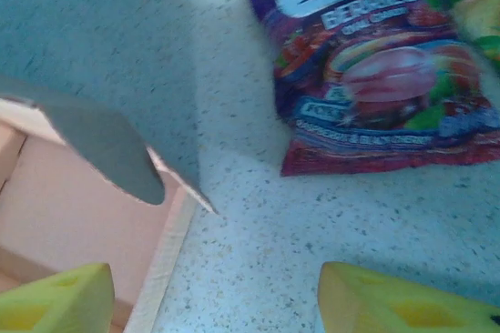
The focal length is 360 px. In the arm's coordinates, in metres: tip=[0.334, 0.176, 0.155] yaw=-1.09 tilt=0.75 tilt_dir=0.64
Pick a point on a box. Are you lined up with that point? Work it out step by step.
Box: at (59, 189)
Spot straight below the gripper: (248, 261)
Error right in the image ≈ -0.137 m
Error up in the image ≈ 0.051 m
Image right, in the arm's axes = (cos(yaw), sin(yaw)) = (cos(-1.09), sin(-1.09)) = (0.462, -0.887)
Image up, in the arm's axes = (-sin(yaw), cos(yaw)) = (0.887, 0.462)
Move = error right × image right + error up × image up = -0.137 × (0.462, -0.887) + 0.051 × (0.887, 0.462) = (-0.018, 0.145) m
Target = tip + move = (0.334, 0.176) + (-0.018, 0.145) = (0.316, 0.321) m
Length of the move = √((-0.018)² + 0.145²) = 0.146 m
Lined up (within 0.02 m)? 0.146 ≥ 0.02, so no
